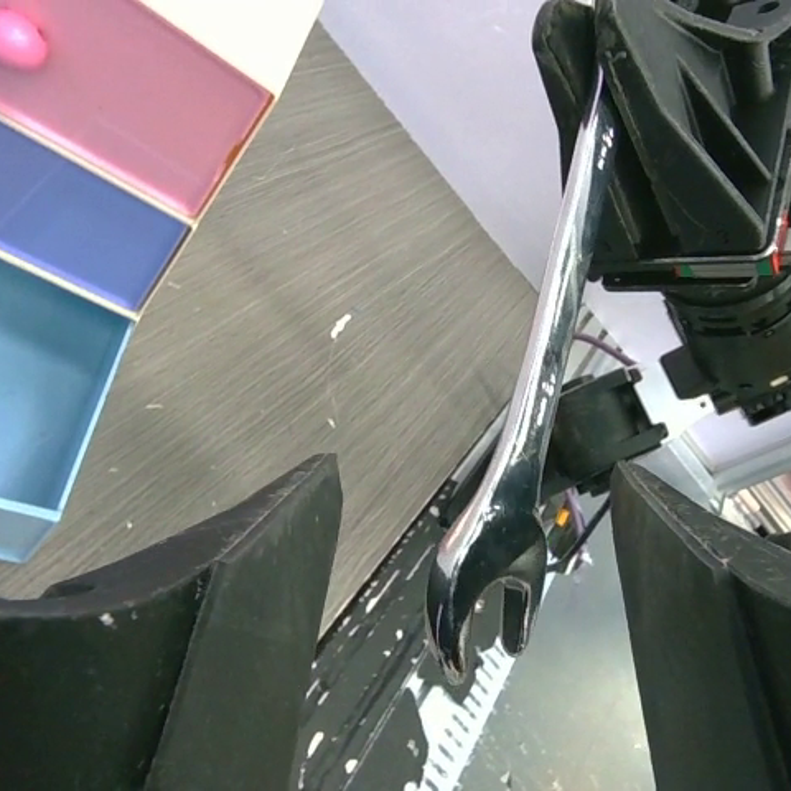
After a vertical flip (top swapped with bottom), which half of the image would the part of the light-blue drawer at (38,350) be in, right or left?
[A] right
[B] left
[B] left
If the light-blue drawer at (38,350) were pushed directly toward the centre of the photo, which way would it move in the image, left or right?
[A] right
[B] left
[A] right
